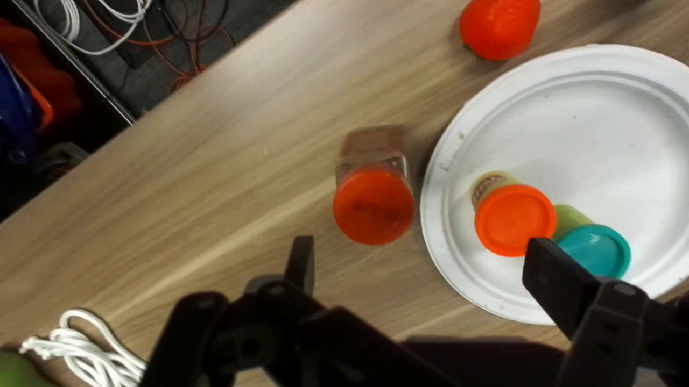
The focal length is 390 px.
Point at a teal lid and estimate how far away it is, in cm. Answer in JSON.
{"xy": [594, 243], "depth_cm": 25.7}
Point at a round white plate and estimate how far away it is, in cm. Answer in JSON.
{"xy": [575, 124], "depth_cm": 28.4}
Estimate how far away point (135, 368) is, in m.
0.412
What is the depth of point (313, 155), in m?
0.312
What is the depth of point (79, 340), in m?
0.403
